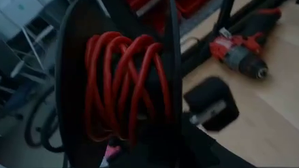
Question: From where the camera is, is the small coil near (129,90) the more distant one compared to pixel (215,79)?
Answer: No

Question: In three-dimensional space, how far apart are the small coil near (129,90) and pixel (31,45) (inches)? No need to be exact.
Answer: 206 inches

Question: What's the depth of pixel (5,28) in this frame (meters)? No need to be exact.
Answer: 4.37 meters

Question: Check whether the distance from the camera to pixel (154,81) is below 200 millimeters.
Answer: Yes

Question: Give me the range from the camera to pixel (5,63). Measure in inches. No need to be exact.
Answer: 104 inches

